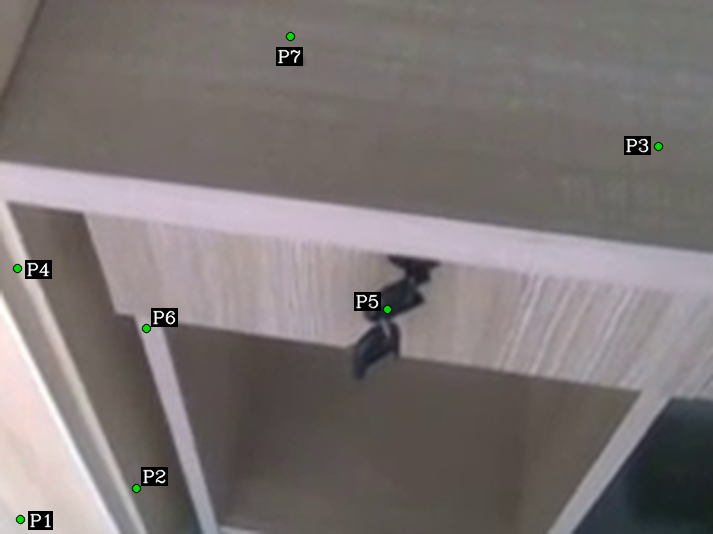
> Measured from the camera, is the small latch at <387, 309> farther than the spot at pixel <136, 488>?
nope
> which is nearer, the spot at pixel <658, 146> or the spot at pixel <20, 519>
The spot at pixel <658, 146>, by the look of it.
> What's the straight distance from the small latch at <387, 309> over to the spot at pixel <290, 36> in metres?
Around 0.123 meters, point to point.
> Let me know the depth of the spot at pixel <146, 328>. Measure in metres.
It's 0.569 meters away.
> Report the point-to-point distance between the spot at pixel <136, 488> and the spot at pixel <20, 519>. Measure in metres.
Looks like 0.102 meters.
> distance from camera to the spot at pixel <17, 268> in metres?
It's about 0.461 meters away.
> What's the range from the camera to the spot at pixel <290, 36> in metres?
0.433 meters from the camera.
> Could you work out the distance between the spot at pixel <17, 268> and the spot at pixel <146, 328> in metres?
It comes to 0.119 meters.
